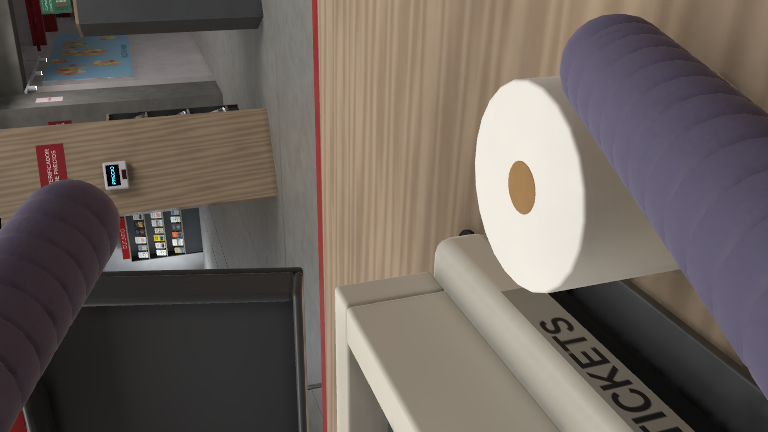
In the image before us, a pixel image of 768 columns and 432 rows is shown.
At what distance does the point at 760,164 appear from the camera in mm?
65

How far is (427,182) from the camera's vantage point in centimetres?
42.1

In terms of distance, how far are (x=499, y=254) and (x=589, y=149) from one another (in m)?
0.055

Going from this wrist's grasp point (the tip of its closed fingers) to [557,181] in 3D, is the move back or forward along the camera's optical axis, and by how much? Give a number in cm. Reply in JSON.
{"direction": "forward", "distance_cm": 4.2}

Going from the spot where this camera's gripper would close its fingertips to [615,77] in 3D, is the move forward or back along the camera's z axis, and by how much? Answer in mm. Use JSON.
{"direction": "back", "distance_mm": 47}

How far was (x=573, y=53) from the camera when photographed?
109 millimetres

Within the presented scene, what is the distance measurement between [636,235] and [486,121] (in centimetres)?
5.8

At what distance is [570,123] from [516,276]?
5.3 centimetres

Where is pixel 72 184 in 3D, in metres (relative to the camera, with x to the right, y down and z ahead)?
(-0.053, -0.005, 0.123)

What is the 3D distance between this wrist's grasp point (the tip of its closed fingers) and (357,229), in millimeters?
438

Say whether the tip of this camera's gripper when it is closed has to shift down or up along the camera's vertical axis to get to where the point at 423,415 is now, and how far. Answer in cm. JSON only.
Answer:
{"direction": "down", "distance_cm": 5.7}

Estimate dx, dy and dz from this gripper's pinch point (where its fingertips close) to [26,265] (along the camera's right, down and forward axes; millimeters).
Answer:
(-50, -1, -38)

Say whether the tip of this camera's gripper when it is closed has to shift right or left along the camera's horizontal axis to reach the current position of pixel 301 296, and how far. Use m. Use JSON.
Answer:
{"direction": "left", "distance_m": 0.034}

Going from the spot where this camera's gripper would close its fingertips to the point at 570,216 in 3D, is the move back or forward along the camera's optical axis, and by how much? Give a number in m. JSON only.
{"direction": "forward", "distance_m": 0.038}

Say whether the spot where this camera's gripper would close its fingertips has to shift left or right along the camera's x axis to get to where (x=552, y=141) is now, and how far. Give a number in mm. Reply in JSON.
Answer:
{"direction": "right", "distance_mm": 44}

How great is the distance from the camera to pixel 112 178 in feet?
18.718

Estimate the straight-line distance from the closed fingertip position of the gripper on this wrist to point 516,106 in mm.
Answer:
78

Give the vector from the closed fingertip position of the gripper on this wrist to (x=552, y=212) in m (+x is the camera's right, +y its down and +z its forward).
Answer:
(0.045, -0.009, 0.046)

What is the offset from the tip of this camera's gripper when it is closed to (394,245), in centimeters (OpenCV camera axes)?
(0.9, 1.2, 35.4)

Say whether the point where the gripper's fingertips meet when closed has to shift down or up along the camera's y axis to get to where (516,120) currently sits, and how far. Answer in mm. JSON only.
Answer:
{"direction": "up", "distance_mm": 34}
